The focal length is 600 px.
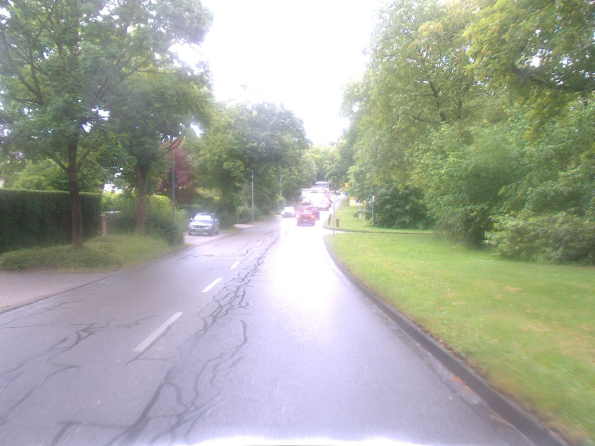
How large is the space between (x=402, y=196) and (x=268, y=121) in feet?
48.2

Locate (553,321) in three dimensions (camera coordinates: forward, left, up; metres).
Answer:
(7.90, -3.34, -1.22)

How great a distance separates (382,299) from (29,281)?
32.2 feet

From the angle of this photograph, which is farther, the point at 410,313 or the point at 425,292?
the point at 425,292

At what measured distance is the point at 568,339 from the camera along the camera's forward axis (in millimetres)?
6799

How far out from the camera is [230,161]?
156 feet

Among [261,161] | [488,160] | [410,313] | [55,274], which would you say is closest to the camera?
[410,313]

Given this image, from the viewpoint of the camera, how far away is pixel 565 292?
10.5 m

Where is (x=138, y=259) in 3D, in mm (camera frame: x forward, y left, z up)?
(23138, 6147, -1346)

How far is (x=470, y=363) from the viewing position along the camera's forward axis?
20.3 ft

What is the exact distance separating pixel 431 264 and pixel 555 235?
359 cm

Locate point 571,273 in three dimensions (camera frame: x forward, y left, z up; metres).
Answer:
(14.09, -6.36, -1.11)

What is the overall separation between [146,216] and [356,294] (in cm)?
1577

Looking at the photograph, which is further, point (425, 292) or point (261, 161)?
point (261, 161)

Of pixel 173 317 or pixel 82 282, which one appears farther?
pixel 82 282

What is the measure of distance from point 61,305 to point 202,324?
4540 mm

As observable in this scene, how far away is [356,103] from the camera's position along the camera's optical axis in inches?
1814

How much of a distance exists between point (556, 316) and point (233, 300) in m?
5.99

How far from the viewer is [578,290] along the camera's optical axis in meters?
10.6

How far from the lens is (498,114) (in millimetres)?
30261

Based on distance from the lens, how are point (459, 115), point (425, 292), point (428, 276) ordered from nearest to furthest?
point (425, 292) < point (428, 276) < point (459, 115)

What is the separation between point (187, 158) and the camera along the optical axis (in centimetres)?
5257

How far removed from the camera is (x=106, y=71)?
14.6 meters
